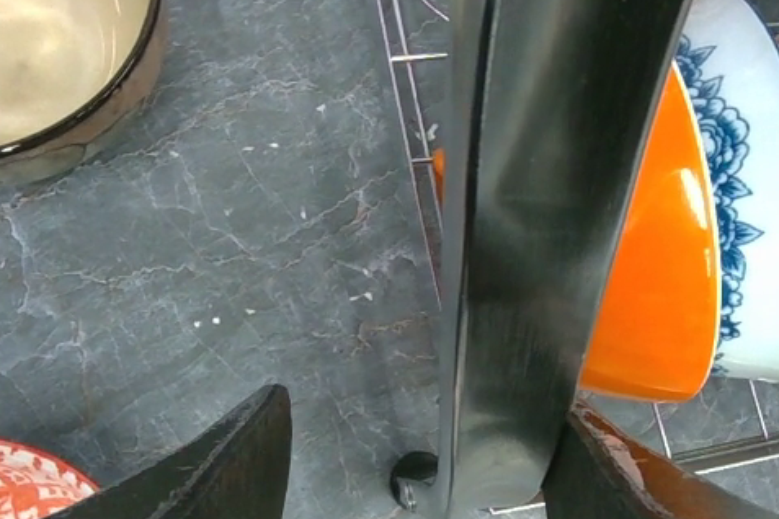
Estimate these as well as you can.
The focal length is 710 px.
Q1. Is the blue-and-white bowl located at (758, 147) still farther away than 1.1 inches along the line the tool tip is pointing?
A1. yes

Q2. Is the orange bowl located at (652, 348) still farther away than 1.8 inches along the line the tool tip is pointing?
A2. no

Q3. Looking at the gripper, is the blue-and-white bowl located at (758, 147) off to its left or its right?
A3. right

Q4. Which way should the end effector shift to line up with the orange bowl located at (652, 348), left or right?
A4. right

